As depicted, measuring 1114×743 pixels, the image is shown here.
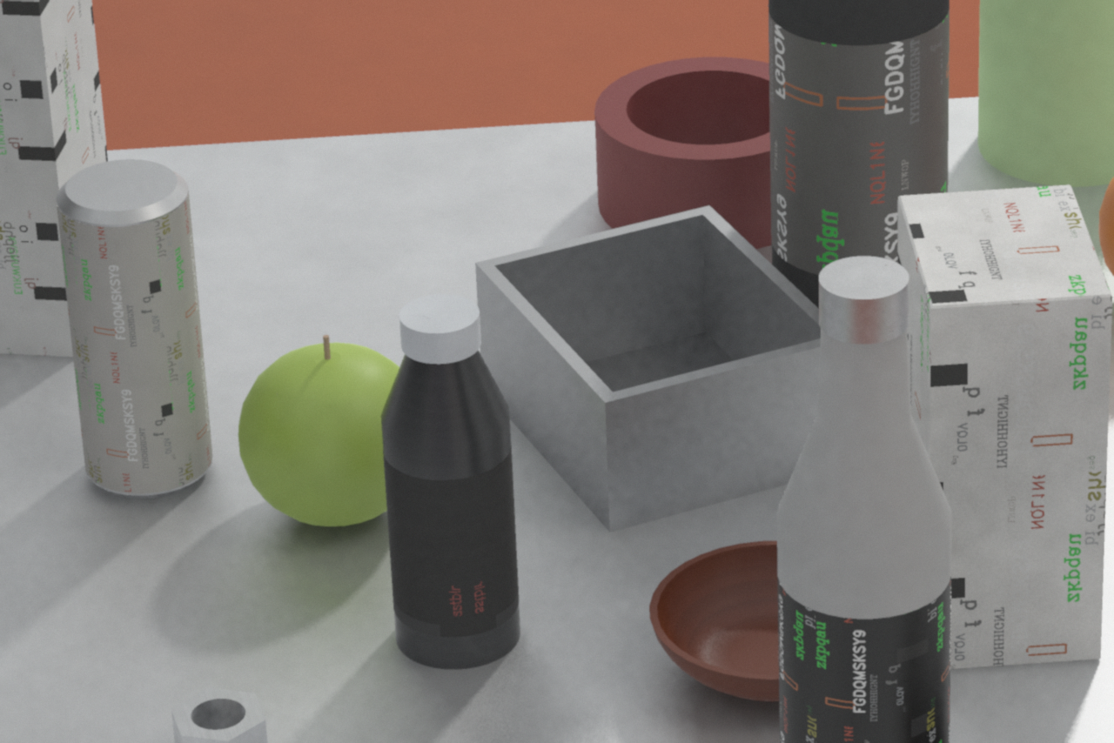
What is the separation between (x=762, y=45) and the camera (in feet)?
11.64

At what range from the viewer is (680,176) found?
6.232ft

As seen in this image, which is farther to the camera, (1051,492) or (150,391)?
(150,391)

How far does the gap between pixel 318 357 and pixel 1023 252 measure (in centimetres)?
30.1

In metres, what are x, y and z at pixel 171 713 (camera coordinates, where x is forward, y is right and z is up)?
(1.590, -0.144, -0.128)

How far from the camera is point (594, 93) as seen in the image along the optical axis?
348.1 centimetres

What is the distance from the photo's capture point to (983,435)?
5.152 feet

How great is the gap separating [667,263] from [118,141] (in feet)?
5.47

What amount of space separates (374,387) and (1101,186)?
42.8 centimetres

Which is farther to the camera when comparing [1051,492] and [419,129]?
[419,129]

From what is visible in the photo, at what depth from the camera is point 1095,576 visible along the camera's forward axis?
63.18 inches

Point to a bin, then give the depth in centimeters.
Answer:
(645, 334), 183.7 centimeters

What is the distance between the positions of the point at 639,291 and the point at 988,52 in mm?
239

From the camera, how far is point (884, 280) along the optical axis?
4.633 ft

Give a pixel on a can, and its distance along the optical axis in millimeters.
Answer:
[135,327], 1707 millimeters

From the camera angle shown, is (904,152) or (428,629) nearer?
(428,629)

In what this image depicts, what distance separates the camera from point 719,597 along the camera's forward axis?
1652 millimetres

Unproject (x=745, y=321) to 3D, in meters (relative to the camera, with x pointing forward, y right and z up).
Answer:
(1.805, 0.080, 0.021)

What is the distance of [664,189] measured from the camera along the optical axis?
1906 mm
